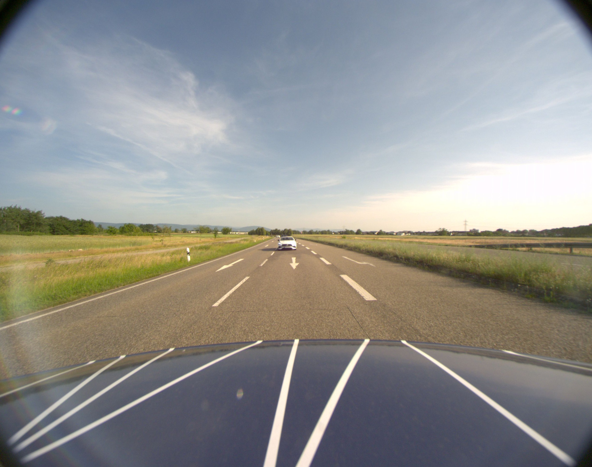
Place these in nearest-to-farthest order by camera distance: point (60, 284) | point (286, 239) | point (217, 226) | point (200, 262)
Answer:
point (60, 284), point (200, 262), point (286, 239), point (217, 226)

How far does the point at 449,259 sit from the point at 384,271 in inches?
113

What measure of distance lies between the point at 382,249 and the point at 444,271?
6055 millimetres

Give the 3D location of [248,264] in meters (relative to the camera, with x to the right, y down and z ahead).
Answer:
(-2.87, 1.70, 12.19)

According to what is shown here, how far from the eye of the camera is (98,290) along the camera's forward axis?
6504 millimetres

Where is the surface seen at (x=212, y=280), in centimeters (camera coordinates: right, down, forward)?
(-329, 174, 810)

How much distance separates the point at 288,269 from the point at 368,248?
8902 mm

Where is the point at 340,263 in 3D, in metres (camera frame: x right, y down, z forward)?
(2.37, 1.53, 11.47)

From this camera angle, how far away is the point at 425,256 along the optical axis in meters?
9.36

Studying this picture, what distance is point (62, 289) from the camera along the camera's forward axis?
7.36m

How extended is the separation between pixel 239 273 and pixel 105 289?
4.43 metres

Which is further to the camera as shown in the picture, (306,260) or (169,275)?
(306,260)

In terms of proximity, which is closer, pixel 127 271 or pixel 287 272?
pixel 287 272

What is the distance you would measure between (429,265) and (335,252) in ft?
31.1

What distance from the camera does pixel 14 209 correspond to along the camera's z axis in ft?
249

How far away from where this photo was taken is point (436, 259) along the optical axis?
8905 millimetres

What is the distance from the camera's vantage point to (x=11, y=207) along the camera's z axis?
78.9 m

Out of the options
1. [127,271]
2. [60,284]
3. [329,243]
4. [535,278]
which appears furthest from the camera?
[329,243]

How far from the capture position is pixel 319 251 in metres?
20.0

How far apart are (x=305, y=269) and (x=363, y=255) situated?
6.86 metres

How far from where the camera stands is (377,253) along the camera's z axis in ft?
45.3

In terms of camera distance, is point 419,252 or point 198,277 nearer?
point 198,277

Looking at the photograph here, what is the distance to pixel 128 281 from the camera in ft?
24.7
